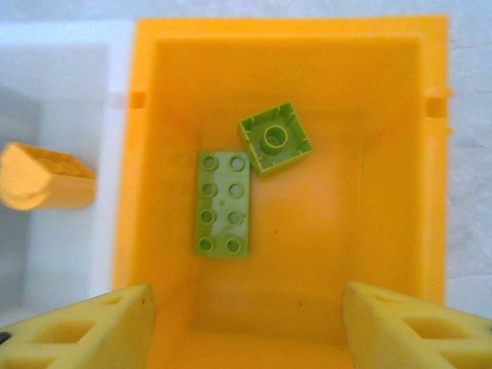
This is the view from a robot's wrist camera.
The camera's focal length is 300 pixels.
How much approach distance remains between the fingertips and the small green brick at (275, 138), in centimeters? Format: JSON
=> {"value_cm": 9.8}
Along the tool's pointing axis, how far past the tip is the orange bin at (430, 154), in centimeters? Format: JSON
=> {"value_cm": 3.2}
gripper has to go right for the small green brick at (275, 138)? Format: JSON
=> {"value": true}
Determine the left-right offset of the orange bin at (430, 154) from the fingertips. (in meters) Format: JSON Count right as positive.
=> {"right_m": 0.064}
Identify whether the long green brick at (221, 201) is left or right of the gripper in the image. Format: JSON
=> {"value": "left"}
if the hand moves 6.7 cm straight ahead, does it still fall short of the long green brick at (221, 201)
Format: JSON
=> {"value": true}
